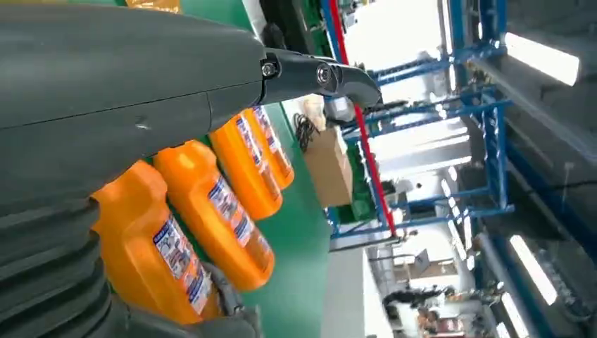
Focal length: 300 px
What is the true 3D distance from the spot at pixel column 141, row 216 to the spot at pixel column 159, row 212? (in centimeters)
2 centimetres.
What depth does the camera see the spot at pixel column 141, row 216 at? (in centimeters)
28 centimetres.
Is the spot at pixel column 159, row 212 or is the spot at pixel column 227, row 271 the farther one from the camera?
The spot at pixel column 227, row 271.
